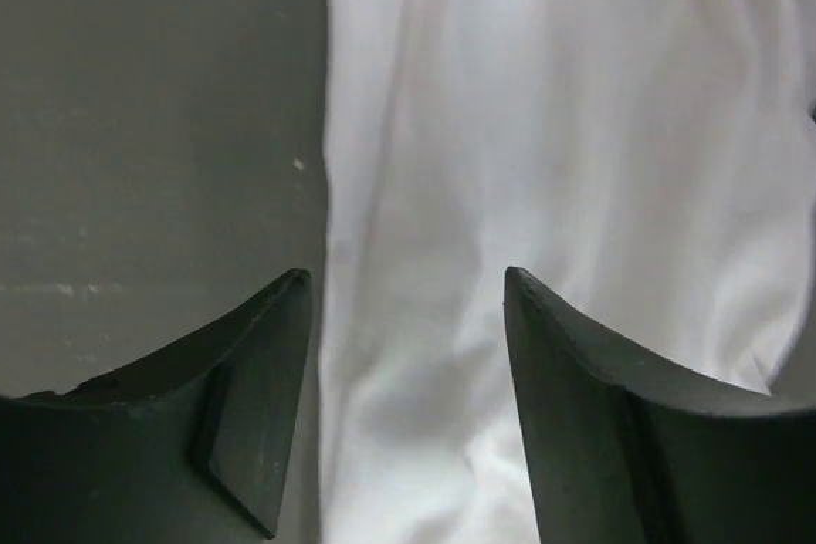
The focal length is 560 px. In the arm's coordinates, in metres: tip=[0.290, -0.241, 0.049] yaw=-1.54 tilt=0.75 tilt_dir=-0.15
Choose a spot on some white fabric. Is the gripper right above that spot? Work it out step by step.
White fabric: at (582, 61)
Going straight down, the gripper lands at: (396, 267)
Gap right in the image ~ 0.055 m
Gap up in the image ~ 0.060 m
Image right, in the arm's axes = (cos(yaw), sin(yaw)) = (cos(-1.54), sin(-1.54)) = (0.031, -1.000)
Image up, in the arm's axes = (-sin(yaw), cos(yaw)) = (1.000, 0.031)
Move = gap right * image right + gap up * image up = 0.055 * (0.031, -1.000) + 0.060 * (1.000, 0.031) = (0.062, -0.053) m
Goal = tip + move = (0.290, -0.241) + (0.062, -0.053) = (0.352, -0.294) m
Distance to move = sqrt(0.062**2 + (-0.053)**2) = 0.082 m
Lined up (within 0.02 m)? 0.082 >= 0.02, so no
